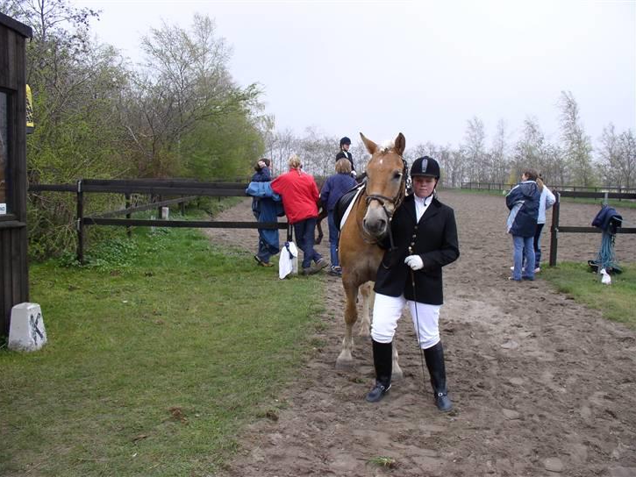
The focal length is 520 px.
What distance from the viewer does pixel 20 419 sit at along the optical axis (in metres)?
3.56

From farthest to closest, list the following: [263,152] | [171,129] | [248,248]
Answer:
[263,152] → [171,129] → [248,248]

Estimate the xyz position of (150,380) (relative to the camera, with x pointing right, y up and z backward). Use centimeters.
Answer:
(-139, -117, -428)

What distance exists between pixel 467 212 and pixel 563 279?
52.8 ft

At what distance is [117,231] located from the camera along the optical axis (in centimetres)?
1061

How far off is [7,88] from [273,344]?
3.57m

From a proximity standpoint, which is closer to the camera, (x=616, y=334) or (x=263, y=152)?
(x=616, y=334)

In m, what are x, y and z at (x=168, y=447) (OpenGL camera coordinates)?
(-0.92, -1.30, -3.20)

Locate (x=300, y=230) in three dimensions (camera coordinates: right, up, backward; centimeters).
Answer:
(-30, 14, -878)

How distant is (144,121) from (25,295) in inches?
643

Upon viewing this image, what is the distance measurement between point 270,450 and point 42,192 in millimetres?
7442

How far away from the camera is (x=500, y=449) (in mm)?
3343

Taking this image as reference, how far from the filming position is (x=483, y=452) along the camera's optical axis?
10.8ft

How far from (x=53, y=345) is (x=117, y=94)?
11.8 m

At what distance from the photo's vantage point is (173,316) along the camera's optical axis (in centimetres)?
620

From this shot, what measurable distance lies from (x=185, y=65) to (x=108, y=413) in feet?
65.6

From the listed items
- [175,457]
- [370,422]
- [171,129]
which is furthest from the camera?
[171,129]

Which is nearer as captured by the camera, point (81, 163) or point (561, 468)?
point (561, 468)

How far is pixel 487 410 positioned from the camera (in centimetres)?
393

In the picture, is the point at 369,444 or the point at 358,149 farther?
the point at 358,149

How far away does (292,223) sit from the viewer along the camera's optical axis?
28.6 feet

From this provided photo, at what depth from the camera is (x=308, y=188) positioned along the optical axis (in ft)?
28.5

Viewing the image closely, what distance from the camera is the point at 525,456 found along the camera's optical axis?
328cm
